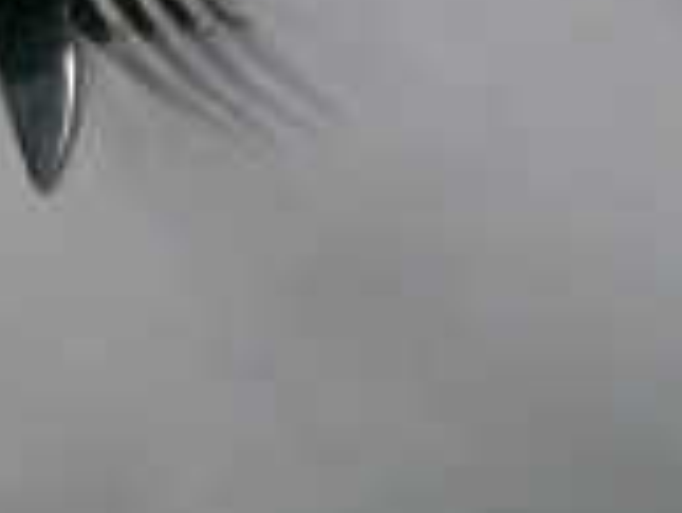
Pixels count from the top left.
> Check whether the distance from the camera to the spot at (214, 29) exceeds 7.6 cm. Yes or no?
yes
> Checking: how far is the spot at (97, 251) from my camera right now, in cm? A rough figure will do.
approximately 15 cm
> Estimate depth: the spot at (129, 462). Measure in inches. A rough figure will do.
approximately 5 in
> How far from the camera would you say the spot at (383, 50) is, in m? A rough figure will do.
approximately 0.17 m
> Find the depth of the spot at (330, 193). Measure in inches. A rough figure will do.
approximately 6 in
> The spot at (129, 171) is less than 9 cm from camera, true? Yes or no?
no
